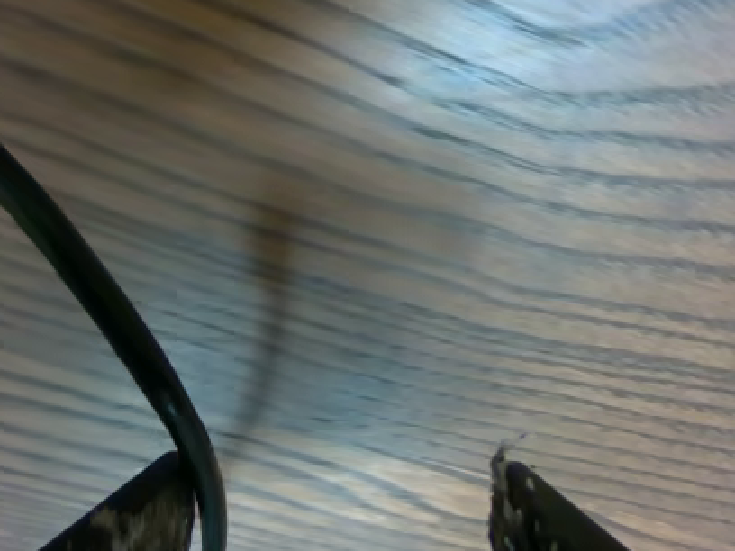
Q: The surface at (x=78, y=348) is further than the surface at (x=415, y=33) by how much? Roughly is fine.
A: 2 centimeters.
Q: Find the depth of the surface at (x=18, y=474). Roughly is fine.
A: 14 centimeters.
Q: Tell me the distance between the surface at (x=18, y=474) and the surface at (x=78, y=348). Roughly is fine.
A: 4 centimeters.
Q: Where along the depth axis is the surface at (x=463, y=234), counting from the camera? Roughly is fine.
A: 12 centimeters.
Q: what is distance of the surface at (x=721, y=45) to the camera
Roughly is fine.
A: 10 centimeters.
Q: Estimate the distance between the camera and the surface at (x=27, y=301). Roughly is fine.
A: 12 centimeters.
